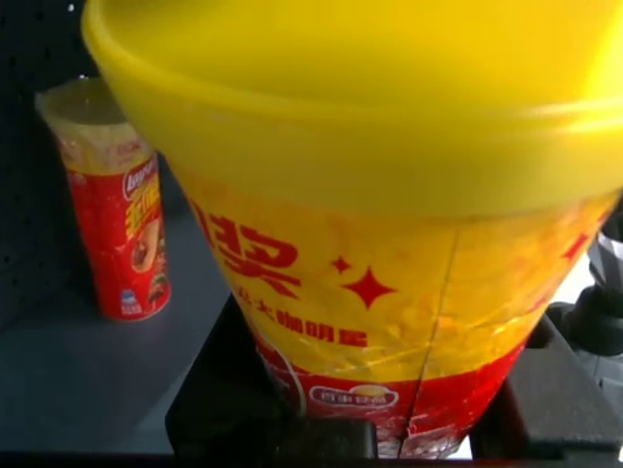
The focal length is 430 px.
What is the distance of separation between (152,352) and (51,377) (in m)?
0.07

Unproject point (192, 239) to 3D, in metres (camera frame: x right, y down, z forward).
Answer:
(-0.128, 0.006, 0.471)

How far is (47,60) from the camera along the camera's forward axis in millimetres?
291

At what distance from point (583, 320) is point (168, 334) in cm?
39.5

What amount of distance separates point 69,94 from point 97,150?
47 millimetres

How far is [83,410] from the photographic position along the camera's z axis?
1.044 ft

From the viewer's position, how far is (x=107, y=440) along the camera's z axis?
30.7 centimetres

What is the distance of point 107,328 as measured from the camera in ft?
1.21

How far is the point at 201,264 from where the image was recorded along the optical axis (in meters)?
0.45

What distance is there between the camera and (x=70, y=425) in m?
0.31

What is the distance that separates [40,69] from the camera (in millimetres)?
290

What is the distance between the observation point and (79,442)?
302 mm

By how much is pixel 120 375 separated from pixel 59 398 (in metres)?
0.04

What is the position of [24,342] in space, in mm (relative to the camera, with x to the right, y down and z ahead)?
(-223, 85, 343)

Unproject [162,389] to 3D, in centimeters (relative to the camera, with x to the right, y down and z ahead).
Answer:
(-11.7, 12.3, 34.3)

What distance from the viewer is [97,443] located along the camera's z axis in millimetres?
304

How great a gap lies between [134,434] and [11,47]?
0.869ft
